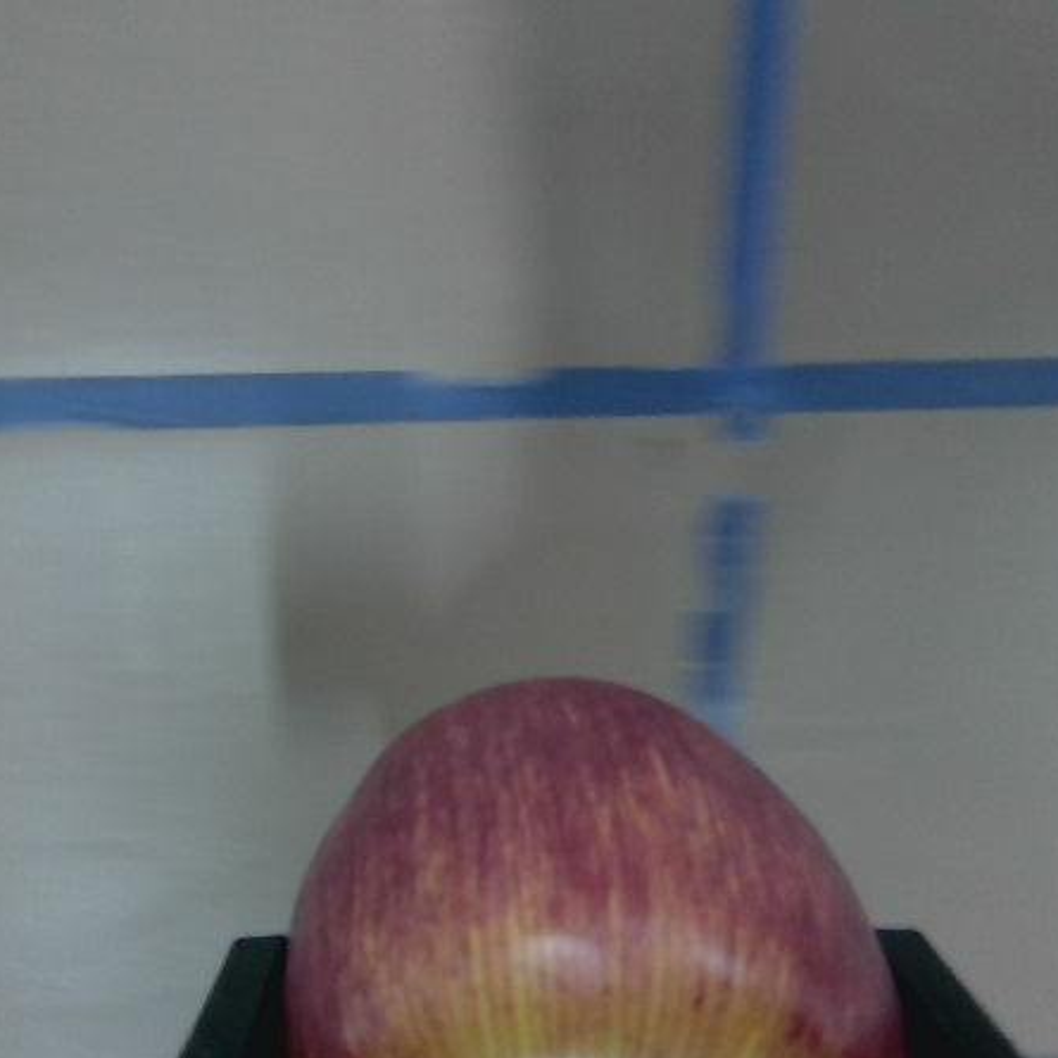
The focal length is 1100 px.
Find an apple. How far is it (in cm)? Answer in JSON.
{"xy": [571, 928], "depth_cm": 13.2}
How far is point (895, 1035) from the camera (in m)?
0.132
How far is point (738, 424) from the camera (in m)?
0.240
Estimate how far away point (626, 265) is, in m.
0.229
